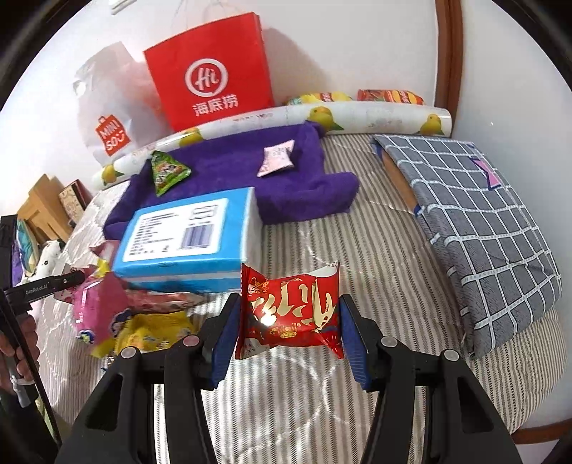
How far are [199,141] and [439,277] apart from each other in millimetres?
436

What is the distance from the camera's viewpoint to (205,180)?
0.334 metres

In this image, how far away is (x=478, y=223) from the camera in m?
0.187

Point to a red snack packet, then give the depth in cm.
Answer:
(290, 311), 10.4 cm

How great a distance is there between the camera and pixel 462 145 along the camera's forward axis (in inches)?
11.14

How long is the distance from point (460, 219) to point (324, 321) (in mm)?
200

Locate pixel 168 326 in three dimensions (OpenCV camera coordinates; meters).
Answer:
(-0.088, 0.060, 0.133)

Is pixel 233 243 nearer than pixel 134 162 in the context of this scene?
Yes

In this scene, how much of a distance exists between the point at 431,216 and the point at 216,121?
15.08 inches

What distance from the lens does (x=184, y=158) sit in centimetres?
37.3

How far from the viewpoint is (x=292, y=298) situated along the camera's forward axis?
0.353 ft

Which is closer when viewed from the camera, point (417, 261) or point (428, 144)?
point (417, 261)

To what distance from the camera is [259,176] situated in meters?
0.310

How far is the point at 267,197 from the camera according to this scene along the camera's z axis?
0.232 m

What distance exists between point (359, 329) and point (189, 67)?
47.1cm

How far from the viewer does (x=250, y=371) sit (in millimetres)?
159

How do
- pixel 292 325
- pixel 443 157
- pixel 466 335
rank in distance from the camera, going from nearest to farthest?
pixel 292 325
pixel 466 335
pixel 443 157

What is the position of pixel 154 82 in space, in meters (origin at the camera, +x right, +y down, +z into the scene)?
(-0.272, -0.322, 0.290)
